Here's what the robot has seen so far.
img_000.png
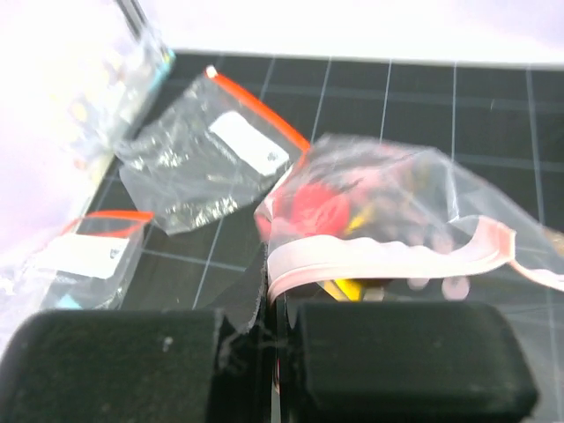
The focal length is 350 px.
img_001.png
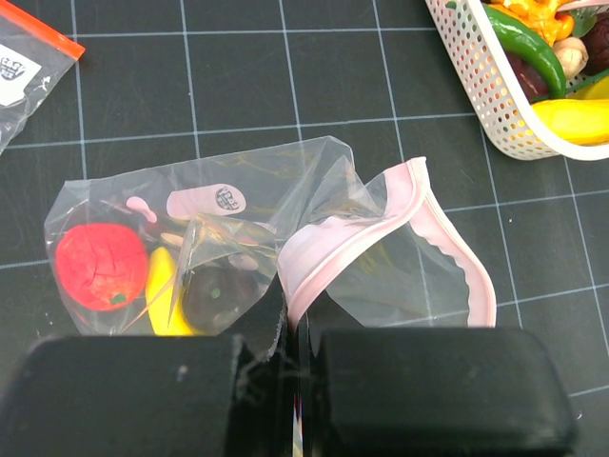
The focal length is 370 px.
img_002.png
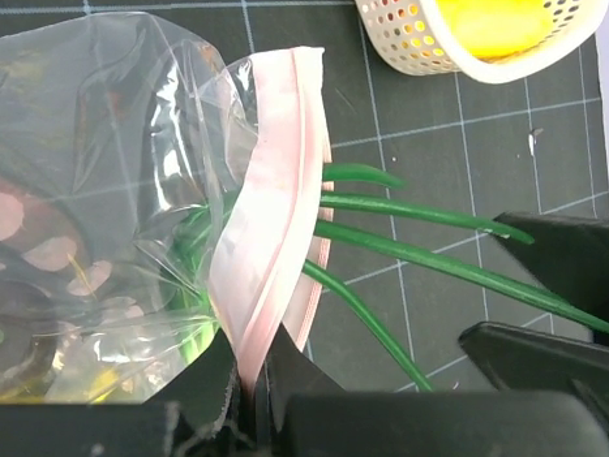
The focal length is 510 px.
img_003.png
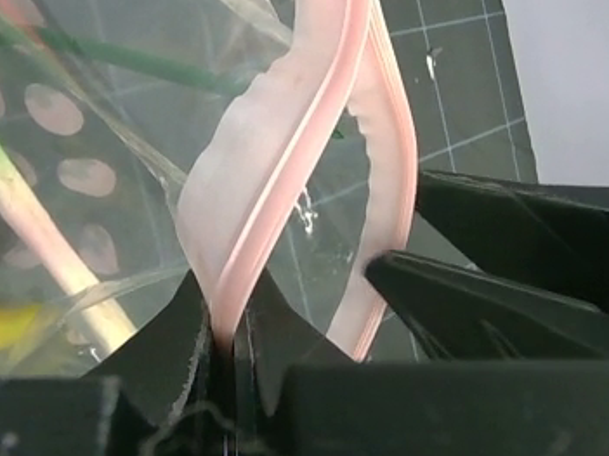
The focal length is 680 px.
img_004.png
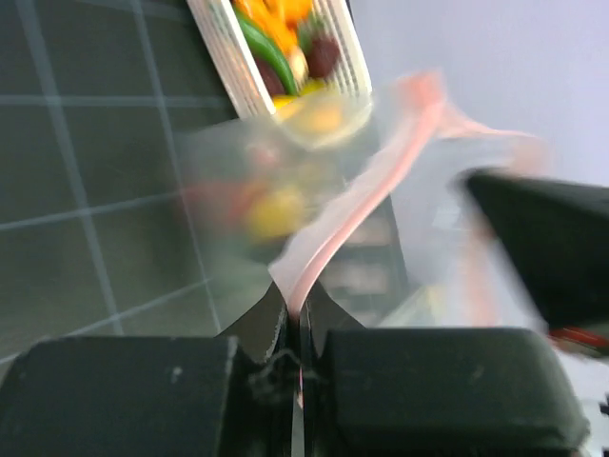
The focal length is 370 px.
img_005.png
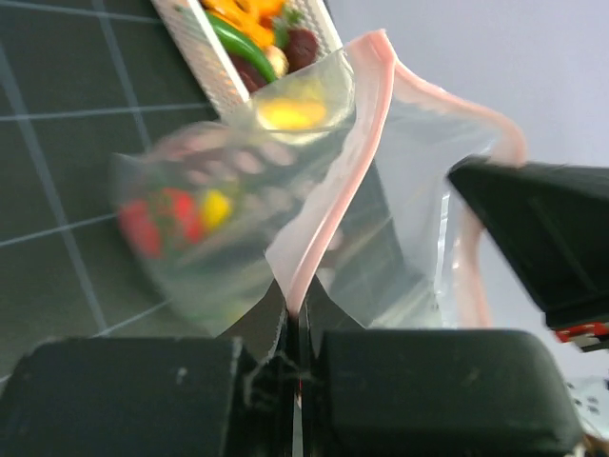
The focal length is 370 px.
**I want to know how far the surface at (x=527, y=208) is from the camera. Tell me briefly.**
The surface at (x=527, y=208) sits 167 millimeters from the camera.

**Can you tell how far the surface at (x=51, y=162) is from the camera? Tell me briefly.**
The surface at (x=51, y=162) is at a depth of 352 millimeters.

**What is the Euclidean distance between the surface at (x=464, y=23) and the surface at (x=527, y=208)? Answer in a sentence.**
The distance separating the surface at (x=464, y=23) and the surface at (x=527, y=208) is roughly 601 millimeters.

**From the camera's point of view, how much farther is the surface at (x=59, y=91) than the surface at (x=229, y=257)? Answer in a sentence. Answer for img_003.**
Relative to the camera, the surface at (x=59, y=91) is deeper than the surface at (x=229, y=257) by 193 millimeters.

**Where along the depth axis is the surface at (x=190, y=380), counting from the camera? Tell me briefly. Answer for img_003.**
The depth at the surface at (x=190, y=380) is 81 millimeters.

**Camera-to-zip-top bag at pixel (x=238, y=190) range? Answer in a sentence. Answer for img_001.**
The depth of the zip-top bag at pixel (x=238, y=190) is 369 millimeters.

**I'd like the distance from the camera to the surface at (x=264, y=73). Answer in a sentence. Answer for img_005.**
The surface at (x=264, y=73) lies at roughly 495 millimeters from the camera.

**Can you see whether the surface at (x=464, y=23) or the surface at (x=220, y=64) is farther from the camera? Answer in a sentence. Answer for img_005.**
Of the surface at (x=464, y=23) and the surface at (x=220, y=64), the more distant from the viewpoint is the surface at (x=464, y=23).

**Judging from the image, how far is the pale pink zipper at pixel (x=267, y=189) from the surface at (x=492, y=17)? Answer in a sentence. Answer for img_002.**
The 3D distance between the pale pink zipper at pixel (x=267, y=189) and the surface at (x=492, y=17) comes to 344 millimeters.

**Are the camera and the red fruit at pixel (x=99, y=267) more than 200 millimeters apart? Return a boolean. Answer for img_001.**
true

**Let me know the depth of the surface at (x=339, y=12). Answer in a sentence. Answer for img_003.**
The z-distance from the camera to the surface at (x=339, y=12) is 133 millimeters.

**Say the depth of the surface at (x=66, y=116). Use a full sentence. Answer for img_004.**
The distance from the camera to the surface at (x=66, y=116) comes out to 354 millimeters.

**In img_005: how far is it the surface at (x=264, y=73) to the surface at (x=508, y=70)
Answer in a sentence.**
From the surface at (x=264, y=73) to the surface at (x=508, y=70) it is 409 millimeters.

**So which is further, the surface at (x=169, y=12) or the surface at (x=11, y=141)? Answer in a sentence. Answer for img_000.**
Comparing how far the surface at (x=169, y=12) and the surface at (x=11, y=141) are from the camera, the farther is the surface at (x=169, y=12).

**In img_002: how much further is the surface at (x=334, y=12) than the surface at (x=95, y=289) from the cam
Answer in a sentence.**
The extra depth of the surface at (x=334, y=12) over the surface at (x=95, y=289) is 121 millimeters.

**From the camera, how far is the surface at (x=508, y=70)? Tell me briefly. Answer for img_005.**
The surface at (x=508, y=70) is at a depth of 608 millimeters.

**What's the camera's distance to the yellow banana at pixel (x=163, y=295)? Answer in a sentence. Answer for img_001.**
The depth at the yellow banana at pixel (x=163, y=295) is 339 millimeters.

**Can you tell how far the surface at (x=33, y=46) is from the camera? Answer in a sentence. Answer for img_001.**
Judging by eye, the surface at (x=33, y=46) is 336 millimeters from the camera.

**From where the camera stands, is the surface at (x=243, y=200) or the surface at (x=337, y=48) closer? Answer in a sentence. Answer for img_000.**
Measured from the camera, the closer of the surface at (x=243, y=200) and the surface at (x=337, y=48) is the surface at (x=243, y=200).

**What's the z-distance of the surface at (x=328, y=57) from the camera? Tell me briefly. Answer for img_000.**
The surface at (x=328, y=57) is at a depth of 614 millimeters.

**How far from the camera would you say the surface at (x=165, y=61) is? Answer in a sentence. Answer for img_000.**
Judging by eye, the surface at (x=165, y=61) is 634 millimeters from the camera.

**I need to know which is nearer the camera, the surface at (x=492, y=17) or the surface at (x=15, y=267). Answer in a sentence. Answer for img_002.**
For the surface at (x=492, y=17) versus the surface at (x=15, y=267), closer to the camera is the surface at (x=15, y=267).

